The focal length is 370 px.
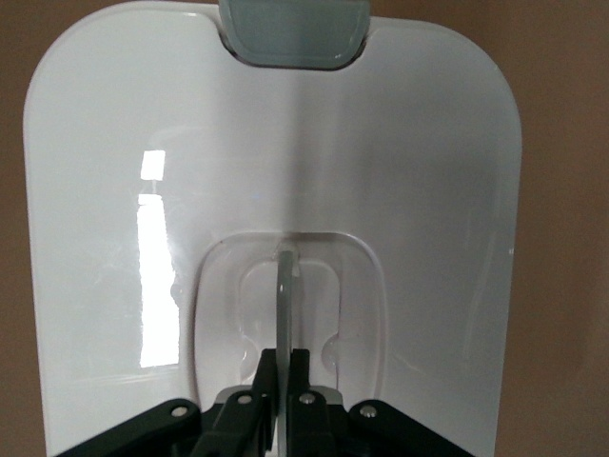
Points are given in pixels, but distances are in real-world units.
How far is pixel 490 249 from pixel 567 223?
162 millimetres

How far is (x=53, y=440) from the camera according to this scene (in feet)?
0.62

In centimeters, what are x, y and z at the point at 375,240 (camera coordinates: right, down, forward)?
(3.7, 0.4, 20.1)

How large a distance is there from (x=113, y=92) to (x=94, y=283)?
3.71 inches

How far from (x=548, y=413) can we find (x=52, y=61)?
47.9 centimetres

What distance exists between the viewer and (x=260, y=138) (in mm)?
184

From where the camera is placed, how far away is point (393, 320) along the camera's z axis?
0.684 feet

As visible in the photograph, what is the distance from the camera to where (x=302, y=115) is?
0.602 feet

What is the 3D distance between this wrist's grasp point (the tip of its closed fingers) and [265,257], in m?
0.06

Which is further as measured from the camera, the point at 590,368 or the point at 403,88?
the point at 590,368

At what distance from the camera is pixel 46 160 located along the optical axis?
0.17m

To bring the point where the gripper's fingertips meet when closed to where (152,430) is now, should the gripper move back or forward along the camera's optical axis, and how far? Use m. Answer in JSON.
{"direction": "back", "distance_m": 0.064}

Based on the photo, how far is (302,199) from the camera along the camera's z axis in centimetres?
19.1

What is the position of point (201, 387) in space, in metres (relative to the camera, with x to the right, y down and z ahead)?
(-0.058, 0.085, 0.201)

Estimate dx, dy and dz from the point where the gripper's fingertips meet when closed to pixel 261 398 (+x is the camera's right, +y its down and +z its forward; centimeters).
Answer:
(-0.5, -0.8, -4.4)

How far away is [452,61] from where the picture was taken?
0.624 feet

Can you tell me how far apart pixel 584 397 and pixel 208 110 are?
17.46 inches

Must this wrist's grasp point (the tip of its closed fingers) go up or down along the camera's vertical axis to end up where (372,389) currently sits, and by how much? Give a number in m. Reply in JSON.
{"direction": "down", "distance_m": 0.027}

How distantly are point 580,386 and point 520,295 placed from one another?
0.430 ft

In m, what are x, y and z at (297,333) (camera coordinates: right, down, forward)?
(-0.006, 0.055, 0.201)

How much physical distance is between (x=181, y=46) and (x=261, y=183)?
0.07 meters

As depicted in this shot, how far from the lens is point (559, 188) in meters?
0.31

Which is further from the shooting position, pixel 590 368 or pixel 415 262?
pixel 590 368

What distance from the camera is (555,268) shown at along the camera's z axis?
327 mm
